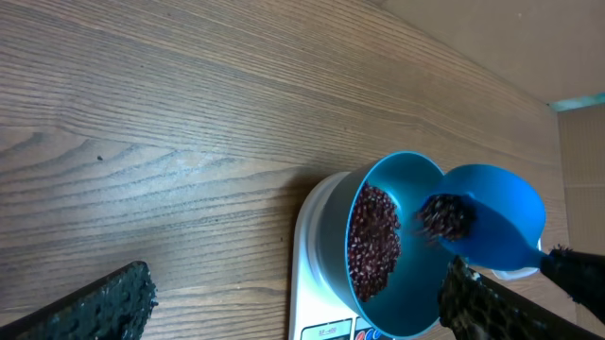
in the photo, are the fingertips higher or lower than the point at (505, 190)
The fingertips are lower in the photo.
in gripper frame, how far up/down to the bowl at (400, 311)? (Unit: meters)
It's 0.190 meters down.
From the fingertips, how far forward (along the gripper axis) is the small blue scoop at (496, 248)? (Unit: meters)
Roughly 0.111 meters ahead of the tips.
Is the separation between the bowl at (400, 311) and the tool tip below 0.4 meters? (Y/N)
Y
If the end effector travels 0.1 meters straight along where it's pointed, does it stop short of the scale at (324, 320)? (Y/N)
Y
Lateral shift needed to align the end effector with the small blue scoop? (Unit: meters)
Best guess: 0.147 meters right.
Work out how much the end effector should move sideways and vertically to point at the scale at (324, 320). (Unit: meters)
Slide 0.022 meters right and 0.205 meters down.
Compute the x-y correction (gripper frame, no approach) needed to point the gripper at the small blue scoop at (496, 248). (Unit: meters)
Go 0.147 meters right and 0.083 meters down.
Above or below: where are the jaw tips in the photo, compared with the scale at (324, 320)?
In the photo, the jaw tips are above the scale at (324, 320).
